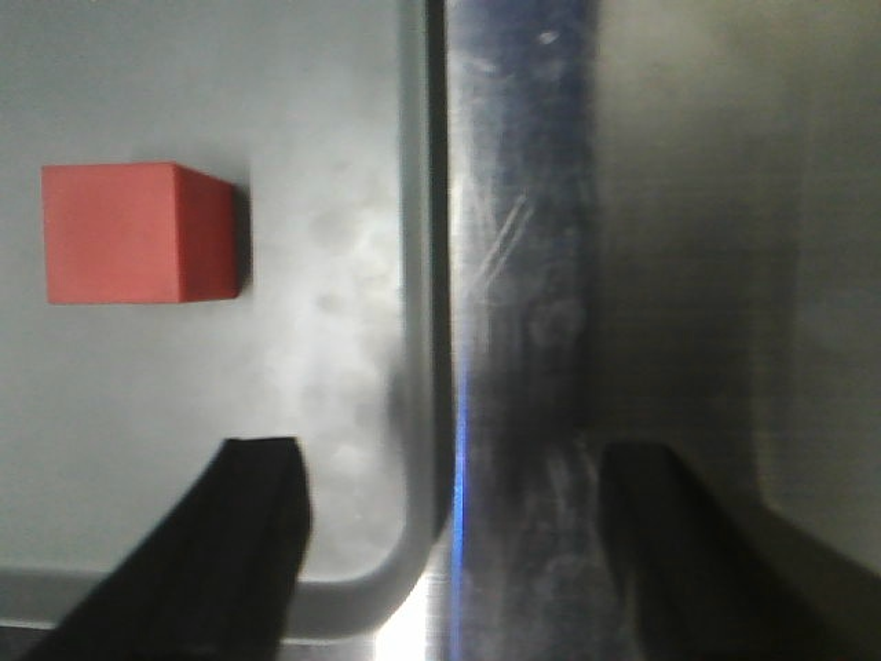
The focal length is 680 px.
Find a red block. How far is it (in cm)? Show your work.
Position in the image: (139, 233)
Endpoints: (137, 164), (142, 302)
Span in pixels = √((142 - 137)² + (302 - 164)²) = 138 px
Actual span ≈ 3.4 cm
Distance from the camera = focal length × actual span / span in pixels = 680 × 3.4 / 138 = 16.8 cm
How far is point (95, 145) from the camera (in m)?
0.215
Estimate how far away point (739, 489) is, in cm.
9.6
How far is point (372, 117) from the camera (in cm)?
20.1
